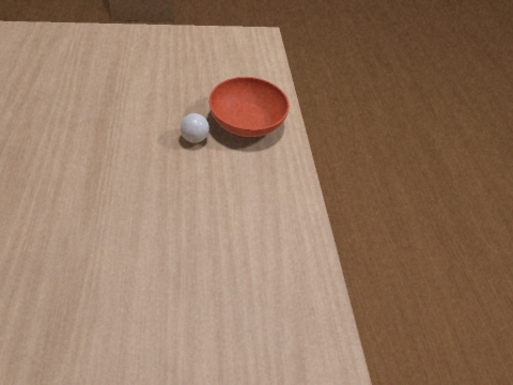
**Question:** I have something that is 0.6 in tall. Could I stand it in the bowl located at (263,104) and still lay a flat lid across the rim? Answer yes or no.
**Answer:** Yes

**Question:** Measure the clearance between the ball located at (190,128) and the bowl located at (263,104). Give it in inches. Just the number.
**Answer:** 0.4

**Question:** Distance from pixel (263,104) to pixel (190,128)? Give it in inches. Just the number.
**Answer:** 5.4

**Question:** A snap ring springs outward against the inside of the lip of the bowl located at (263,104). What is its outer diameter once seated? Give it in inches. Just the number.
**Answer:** 4.3

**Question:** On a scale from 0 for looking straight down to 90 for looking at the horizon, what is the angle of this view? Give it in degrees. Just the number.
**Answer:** 38

